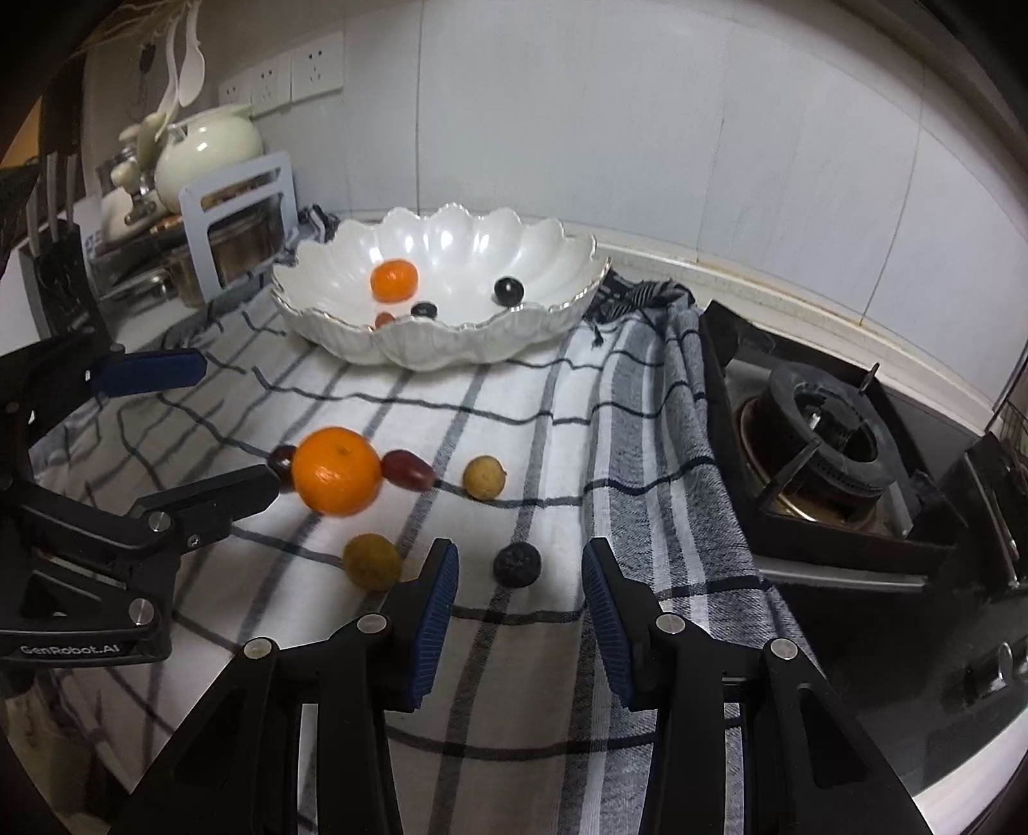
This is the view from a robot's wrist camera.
**If a strip of tape covers one side edge of the picture far enough to hide the small dark fruit at pixel 280,459 but not the small wrinkled black round fruit at pixel 519,563, which edge is it on: left or right?**
left

**Moving the small dark fruit at pixel 280,459 only sideways to close the gap with the small wrinkled black round fruit at pixel 519,563, does it go right or left?**
right

